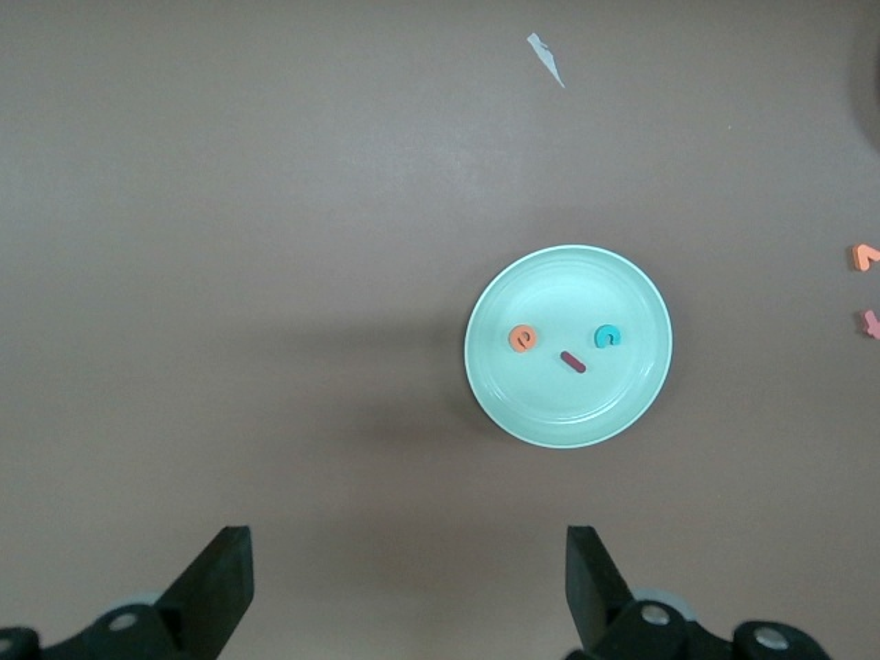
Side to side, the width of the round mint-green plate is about 20cm.
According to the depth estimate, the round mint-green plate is 51cm from the camera.
